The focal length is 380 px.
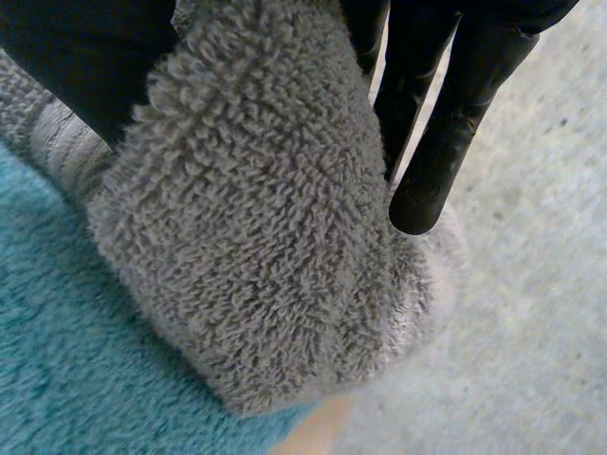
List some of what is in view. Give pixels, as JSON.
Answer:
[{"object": "teal towel", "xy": [57, 371]}]

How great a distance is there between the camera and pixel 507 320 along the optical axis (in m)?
0.528

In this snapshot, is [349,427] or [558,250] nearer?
[558,250]

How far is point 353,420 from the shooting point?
59.2cm

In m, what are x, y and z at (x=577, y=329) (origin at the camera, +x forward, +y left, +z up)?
(0.511, -0.383, -0.145)

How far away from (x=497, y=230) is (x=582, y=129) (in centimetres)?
16.5

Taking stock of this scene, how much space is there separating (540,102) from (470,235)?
19.4 centimetres

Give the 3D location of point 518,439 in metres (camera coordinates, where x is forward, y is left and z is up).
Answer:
(0.547, -0.323, -0.318)

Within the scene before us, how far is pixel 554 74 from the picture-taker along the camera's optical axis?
476 mm

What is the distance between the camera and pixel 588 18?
0.461 m

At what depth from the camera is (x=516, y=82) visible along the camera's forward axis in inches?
19.09

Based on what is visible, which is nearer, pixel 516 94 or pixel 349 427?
pixel 516 94

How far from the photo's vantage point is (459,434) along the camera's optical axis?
56.3 centimetres

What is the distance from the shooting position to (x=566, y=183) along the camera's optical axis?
19.29 inches

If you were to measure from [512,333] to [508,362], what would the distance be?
4.5 cm

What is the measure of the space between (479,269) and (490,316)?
7.0cm

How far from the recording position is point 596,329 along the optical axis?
0.507 meters
